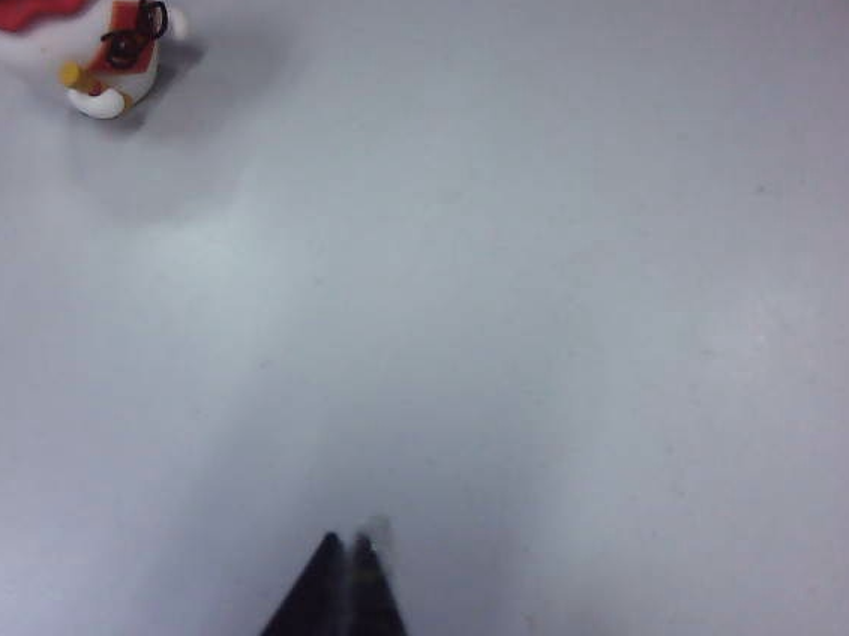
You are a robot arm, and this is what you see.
Horizontal alignment with the doll at (63, 14) requires moving which way, left or right? -> I'm going with left.
Camera distance of the doll at (63, 14)? No need to be exact. -> Its depth is about 19 centimeters.
